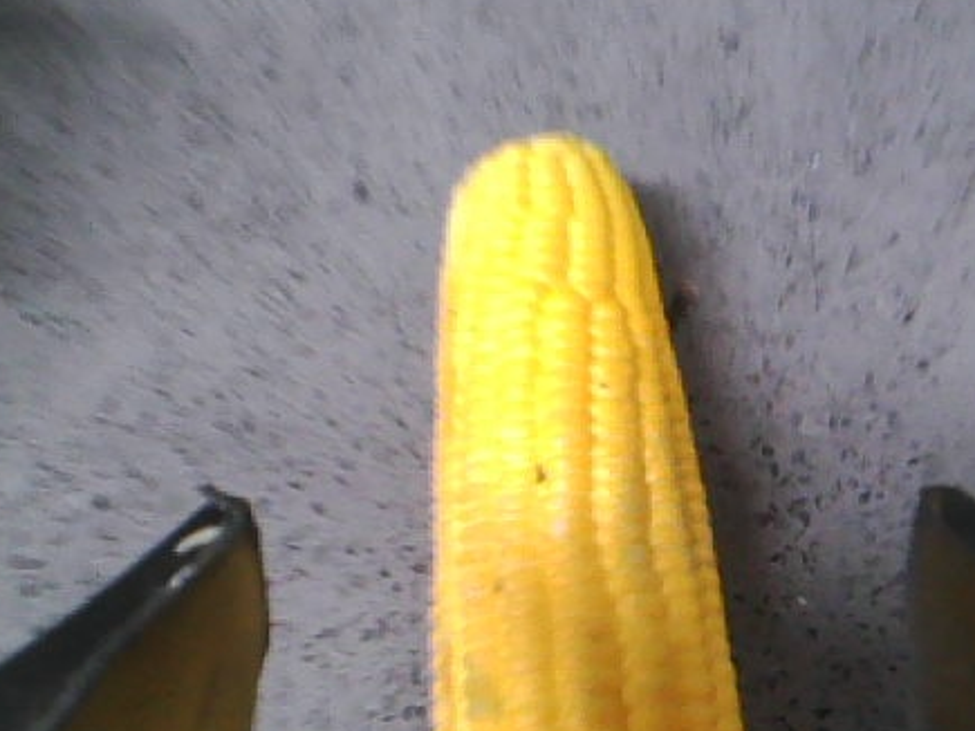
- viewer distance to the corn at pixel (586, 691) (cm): 16.4
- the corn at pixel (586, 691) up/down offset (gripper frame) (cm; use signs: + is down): 4.5
